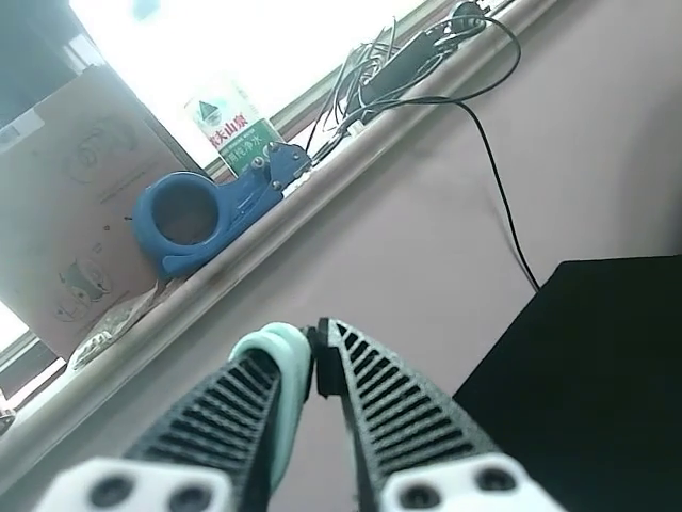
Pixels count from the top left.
i need the depth for the point at column 76, row 404
(in cm)
35.0 cm

At what distance from the camera does the point at column 563, row 149 appear, in cm?
61.5 cm

Camera distance of the point at column 254, row 259, in cm?
43.5 cm

Checking: how far is the point at column 269, row 19 from the point at column 563, row 149, in cm?
47.5 cm

